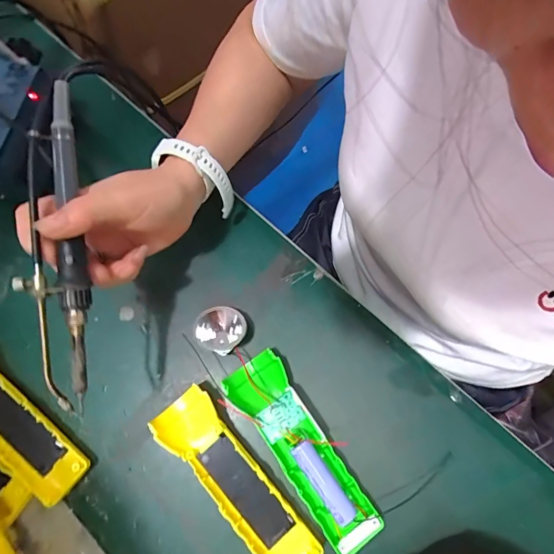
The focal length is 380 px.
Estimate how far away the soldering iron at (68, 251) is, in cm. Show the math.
Edges: (63, 80), (61, 409)
Real size across the line of sight ≈ 21.2 cm
Apparent size = √((63 − 61)² + (409 − 80)²) = 329 px
Depth = focal length × real size / apparent size = 380 × 21.2 / 329 = 24.5 cm
